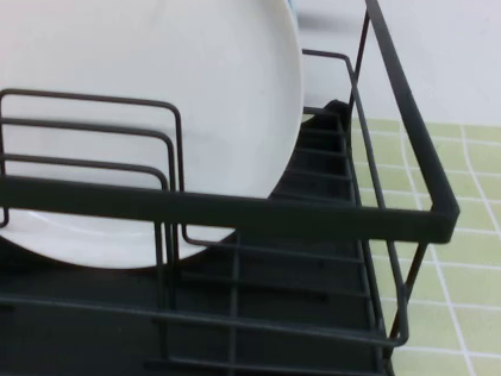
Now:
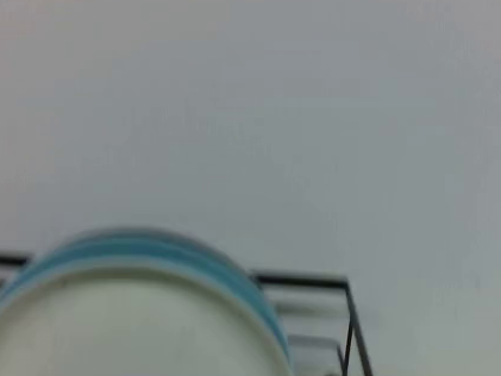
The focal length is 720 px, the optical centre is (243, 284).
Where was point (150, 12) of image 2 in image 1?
out of view
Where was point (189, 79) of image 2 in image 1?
out of view
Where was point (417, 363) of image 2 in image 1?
[433, 92]
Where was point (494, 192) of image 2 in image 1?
out of view
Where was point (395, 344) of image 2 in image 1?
[411, 66]
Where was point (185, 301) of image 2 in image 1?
out of view
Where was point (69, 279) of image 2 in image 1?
out of view
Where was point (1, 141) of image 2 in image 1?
out of view
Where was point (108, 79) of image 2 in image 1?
out of view
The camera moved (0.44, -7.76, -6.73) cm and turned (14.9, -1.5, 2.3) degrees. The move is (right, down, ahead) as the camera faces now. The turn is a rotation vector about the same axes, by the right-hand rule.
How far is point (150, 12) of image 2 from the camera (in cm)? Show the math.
In image 1: out of view, so can't triangulate
Depth ≈ 49.8 cm
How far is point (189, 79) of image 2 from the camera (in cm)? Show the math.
In image 1: out of view, so can't triangulate
Depth ≈ 52.3 cm
